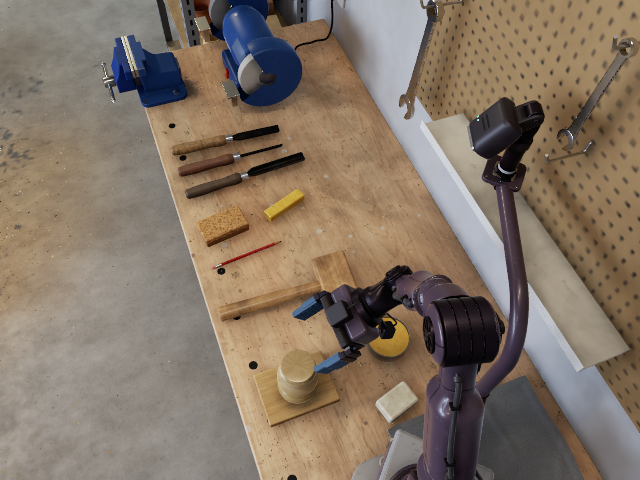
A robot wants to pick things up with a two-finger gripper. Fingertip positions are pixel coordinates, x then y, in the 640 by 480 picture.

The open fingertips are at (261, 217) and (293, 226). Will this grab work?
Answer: No

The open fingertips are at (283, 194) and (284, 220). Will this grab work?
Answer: Yes

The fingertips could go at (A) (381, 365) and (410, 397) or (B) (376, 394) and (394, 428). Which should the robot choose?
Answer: B

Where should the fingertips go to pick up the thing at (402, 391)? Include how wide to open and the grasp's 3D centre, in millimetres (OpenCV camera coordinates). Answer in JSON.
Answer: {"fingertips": [[385, 389], [408, 417]], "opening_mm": 71, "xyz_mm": [156, 332, 1142]}

